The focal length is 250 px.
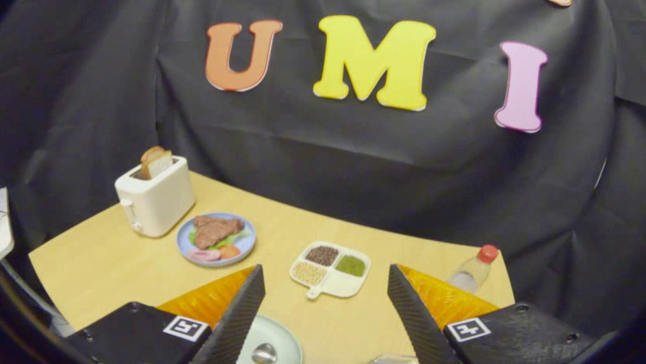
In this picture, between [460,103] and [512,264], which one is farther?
[512,264]

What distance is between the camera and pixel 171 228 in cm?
56.8

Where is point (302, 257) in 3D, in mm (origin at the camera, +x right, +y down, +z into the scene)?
(-49, 201, 553)

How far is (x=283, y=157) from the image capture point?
0.893 meters

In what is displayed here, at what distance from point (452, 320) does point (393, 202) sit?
77.8 centimetres

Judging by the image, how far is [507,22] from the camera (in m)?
0.471

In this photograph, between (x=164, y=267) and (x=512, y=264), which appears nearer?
(x=164, y=267)

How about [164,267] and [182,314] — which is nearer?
[182,314]

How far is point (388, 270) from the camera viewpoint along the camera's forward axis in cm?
55.0

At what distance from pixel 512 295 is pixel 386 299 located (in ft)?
1.103

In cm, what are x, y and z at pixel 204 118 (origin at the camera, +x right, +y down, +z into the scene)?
(-49.7, -28.8, 92.6)

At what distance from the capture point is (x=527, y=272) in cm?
74.1

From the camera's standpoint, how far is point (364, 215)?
34.73 inches

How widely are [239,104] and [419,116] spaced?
64.1 cm

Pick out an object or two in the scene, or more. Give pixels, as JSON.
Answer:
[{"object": "square black-and-white marker", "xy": [185, 328]}]

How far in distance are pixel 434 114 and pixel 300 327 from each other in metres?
0.729

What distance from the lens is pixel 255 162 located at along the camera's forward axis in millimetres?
938

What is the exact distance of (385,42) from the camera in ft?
2.104
